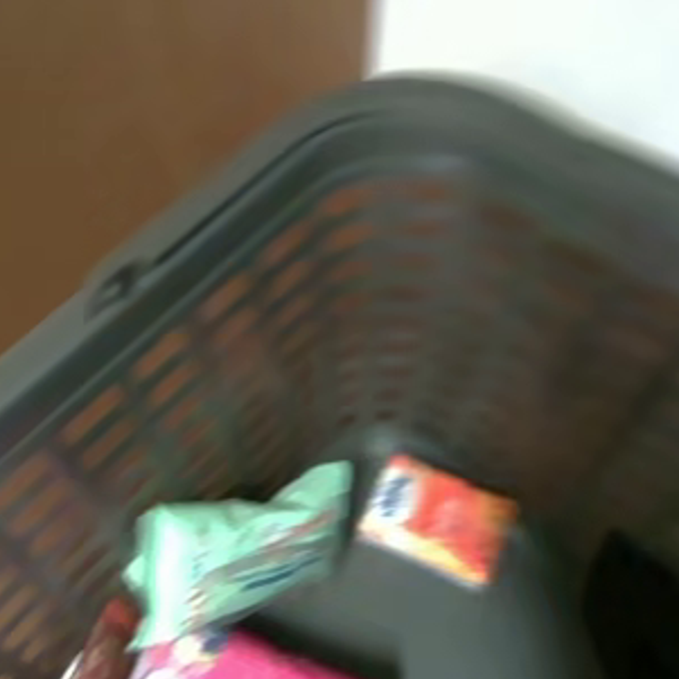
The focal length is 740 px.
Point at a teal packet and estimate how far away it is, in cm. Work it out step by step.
Location: (224, 553)
Edge pixels: (125, 583), (342, 529)
Size in the image = sqrt((342 - 125)^2 + (583 - 529)^2) = 224 px
Real size: about 12.0 cm
Depth = focal length * real size / size in the image = 740 * 12.0 / 224 = 39.6 cm
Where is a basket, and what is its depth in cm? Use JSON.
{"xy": [441, 280], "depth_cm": 35.1}
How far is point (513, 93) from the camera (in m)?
0.528
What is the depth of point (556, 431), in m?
0.364
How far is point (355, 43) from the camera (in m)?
0.593
